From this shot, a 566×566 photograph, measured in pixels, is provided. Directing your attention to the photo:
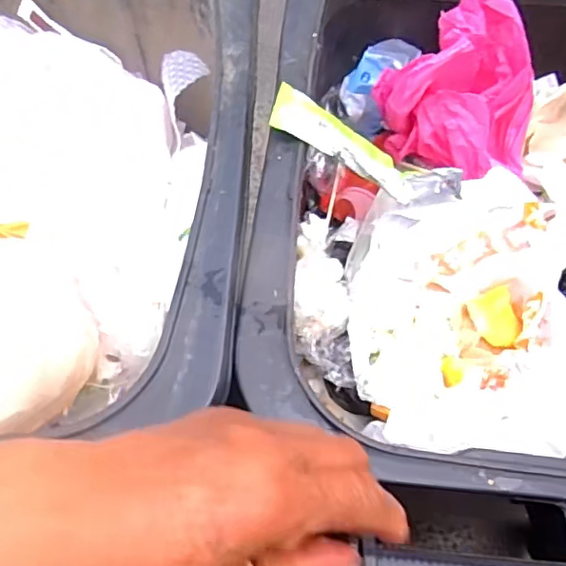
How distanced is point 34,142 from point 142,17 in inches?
8.07

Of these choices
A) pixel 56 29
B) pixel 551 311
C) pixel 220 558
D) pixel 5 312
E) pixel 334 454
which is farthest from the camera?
pixel 56 29

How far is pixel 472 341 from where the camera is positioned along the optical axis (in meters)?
0.548

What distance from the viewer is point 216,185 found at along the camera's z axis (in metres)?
0.466

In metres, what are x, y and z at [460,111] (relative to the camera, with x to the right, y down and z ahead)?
(0.184, -0.177, 0.579)

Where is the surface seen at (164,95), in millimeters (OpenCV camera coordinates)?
(-149, -236, 703)

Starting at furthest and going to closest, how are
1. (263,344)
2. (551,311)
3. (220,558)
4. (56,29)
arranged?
(56,29) → (551,311) → (263,344) → (220,558)

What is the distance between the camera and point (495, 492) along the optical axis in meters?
0.384

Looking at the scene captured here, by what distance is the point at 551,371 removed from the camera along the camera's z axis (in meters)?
0.518

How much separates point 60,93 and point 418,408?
53.7 cm

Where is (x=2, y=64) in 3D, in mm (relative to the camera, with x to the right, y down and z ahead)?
(-322, -251, 639)

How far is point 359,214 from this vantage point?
2.143 feet

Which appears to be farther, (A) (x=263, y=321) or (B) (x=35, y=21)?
(B) (x=35, y=21)

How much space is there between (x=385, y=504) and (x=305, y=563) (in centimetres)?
3.8

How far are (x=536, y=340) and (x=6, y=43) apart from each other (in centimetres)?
64.7

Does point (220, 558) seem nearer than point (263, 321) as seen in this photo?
Yes

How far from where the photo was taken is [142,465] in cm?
20.1

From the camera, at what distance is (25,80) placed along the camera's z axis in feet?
2.147

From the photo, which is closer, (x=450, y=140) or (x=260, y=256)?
(x=260, y=256)

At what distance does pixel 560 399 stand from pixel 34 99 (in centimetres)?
65.0

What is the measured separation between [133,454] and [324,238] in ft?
1.523

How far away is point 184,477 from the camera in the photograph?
0.196 m

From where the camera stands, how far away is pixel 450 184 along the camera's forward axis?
0.569m
